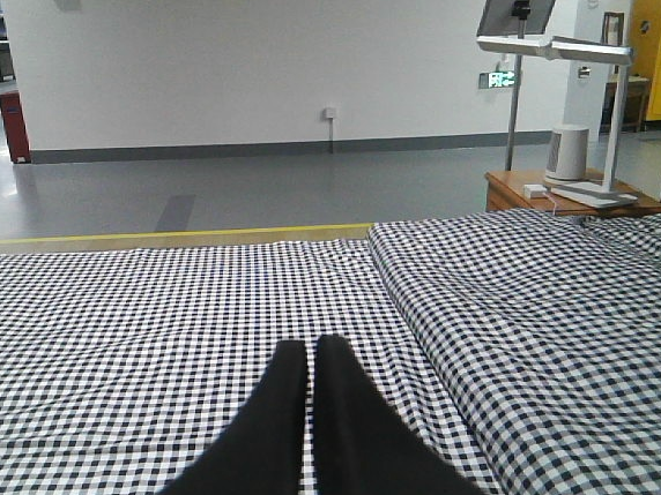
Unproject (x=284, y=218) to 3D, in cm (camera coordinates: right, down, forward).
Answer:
(-26.1, -16.5, 326.4)

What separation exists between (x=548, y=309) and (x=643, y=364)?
0.20 m

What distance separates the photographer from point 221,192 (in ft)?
12.43

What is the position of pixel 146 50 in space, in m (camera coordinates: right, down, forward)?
(-1.430, -1.535, 4.387)

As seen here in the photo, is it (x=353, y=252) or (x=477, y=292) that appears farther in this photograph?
(x=353, y=252)

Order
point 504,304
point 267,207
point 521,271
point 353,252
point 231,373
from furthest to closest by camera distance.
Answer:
1. point 267,207
2. point 353,252
3. point 521,271
4. point 504,304
5. point 231,373

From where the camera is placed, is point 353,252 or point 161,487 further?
point 353,252

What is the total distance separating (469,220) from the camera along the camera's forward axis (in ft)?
4.59

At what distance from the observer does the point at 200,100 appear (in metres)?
4.58

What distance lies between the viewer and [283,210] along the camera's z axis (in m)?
3.40

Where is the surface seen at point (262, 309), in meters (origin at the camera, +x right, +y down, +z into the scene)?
(-0.135, 0.125, 1.143)

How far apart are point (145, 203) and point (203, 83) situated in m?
1.43

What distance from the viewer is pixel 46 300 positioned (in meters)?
1.20

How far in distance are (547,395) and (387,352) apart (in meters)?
0.29

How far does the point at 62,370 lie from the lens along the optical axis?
3.122ft

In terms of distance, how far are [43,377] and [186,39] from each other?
396.4 cm

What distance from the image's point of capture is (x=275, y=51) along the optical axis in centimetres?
450.5

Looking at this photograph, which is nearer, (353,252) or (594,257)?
(594,257)

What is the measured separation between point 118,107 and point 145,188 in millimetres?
1054

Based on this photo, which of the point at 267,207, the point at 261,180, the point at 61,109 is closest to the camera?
the point at 267,207

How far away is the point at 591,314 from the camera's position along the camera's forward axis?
0.95 meters

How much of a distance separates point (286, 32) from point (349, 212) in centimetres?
188.9

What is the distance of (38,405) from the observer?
865 millimetres
